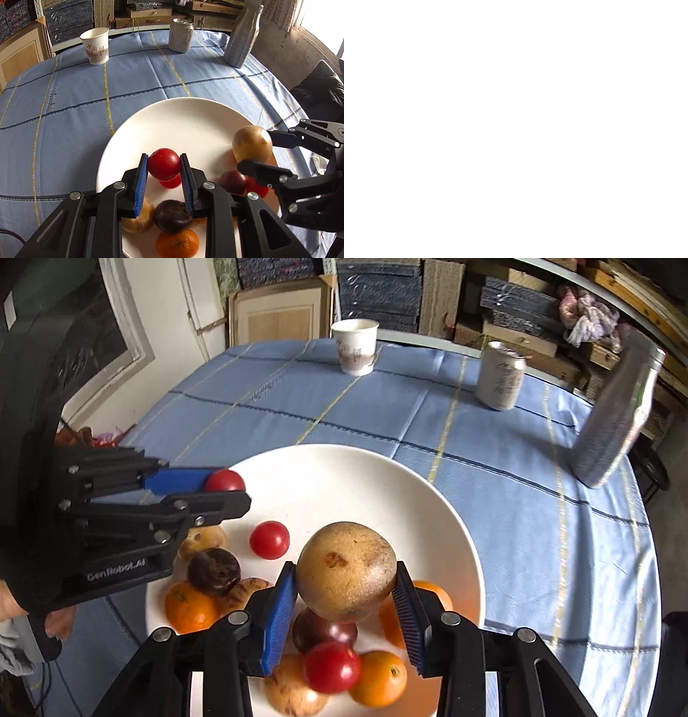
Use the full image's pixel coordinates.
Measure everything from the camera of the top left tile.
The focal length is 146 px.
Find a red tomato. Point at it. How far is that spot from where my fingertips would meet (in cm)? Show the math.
Where the fingertips would meet: at (163, 160), depth ~ 13.1 cm
Red tomato: at (163, 163), depth ~ 10.6 cm
Ahead = object depth - fingertip depth = 10.6 - 13.1 = -2.5 cm
Right of the fingertips ~ 0.1 cm
Down from the fingertips ~ -0.4 cm
Distance = sqrt(ahead**2 + right**2 + down**2) = sqrt((-2.5)**2 + 0.1**2 + (-0.4)**2) = 2.5 cm
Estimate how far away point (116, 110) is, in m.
0.247
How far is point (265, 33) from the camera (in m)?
1.008
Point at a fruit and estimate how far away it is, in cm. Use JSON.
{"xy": [252, 147], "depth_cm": 11.4}
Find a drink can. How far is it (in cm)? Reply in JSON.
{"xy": [181, 35], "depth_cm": 33.3}
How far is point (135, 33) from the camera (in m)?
0.411
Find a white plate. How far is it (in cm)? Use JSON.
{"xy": [189, 118], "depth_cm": 22.9}
